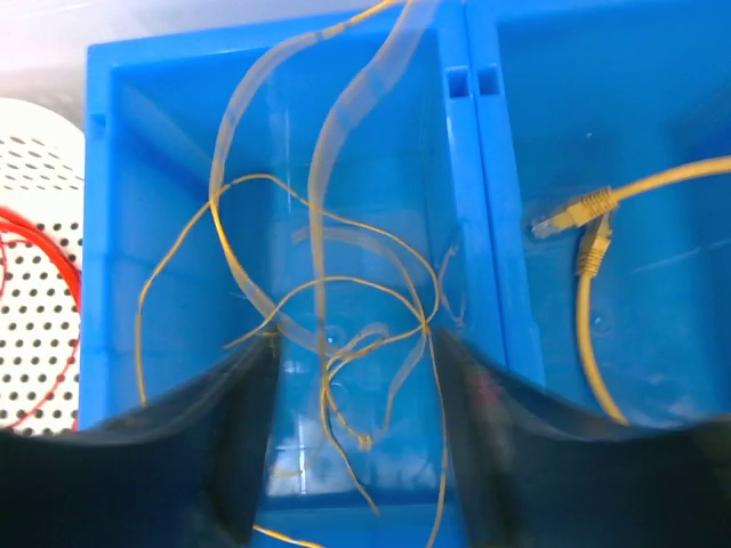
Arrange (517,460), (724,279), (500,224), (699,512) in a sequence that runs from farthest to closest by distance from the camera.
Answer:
(724,279)
(500,224)
(517,460)
(699,512)

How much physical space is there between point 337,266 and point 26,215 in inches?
8.13

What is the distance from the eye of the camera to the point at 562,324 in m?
0.251

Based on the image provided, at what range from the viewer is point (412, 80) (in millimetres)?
195

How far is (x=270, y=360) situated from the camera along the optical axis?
0.145 meters

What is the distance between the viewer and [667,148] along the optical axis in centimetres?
25.7

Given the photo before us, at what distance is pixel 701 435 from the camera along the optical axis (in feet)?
0.131

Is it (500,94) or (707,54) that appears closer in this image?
(500,94)

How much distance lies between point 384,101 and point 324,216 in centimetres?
8.4

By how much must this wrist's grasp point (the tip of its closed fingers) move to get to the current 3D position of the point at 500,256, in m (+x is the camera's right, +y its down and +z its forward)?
(0.049, -0.027, 0.002)

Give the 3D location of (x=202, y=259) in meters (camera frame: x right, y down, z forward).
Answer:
(-0.087, -0.008, 0.241)

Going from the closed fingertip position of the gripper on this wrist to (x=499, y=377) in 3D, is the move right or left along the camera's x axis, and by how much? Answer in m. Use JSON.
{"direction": "right", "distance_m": 0.032}

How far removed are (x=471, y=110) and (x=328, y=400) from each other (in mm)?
173

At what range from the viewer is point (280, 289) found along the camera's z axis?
268 mm

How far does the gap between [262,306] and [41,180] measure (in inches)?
6.07

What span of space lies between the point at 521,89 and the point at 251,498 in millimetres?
201

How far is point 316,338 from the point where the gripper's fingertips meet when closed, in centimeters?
11.7

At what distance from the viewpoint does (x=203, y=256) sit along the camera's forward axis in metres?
0.243

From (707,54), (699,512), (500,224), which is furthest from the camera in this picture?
(707,54)

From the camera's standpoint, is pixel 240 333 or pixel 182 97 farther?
pixel 240 333

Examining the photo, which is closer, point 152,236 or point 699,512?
point 699,512

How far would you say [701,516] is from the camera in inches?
1.66

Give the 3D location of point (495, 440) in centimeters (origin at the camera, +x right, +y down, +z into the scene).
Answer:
(2.8, 3.5, 9.4)

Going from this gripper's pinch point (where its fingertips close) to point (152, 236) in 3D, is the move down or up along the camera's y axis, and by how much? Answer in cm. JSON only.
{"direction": "up", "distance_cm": 3.8}

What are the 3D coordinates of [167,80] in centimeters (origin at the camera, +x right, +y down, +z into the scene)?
(-8.1, -8.1, 18.4)

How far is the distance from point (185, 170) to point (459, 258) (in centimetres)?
14.9

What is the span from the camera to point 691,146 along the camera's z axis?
0.247 metres
